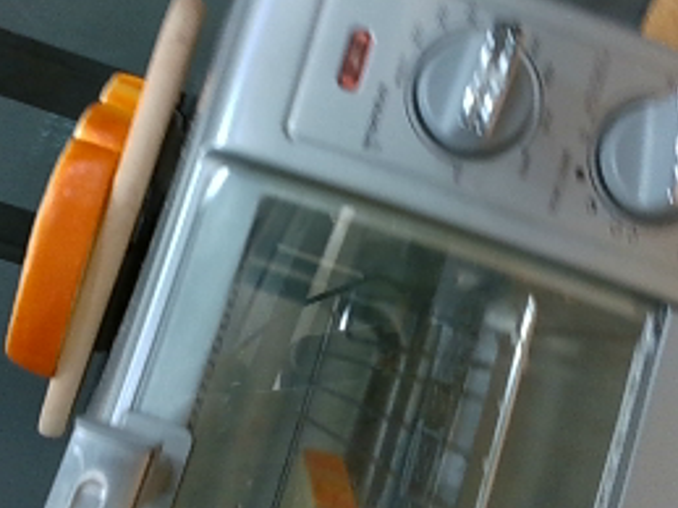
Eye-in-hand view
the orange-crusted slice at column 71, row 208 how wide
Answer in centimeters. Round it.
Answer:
~2 centimeters.
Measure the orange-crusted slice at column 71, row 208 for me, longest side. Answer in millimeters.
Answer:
~89 millimeters.
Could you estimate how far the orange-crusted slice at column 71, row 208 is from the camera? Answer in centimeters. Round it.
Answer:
~28 centimeters.
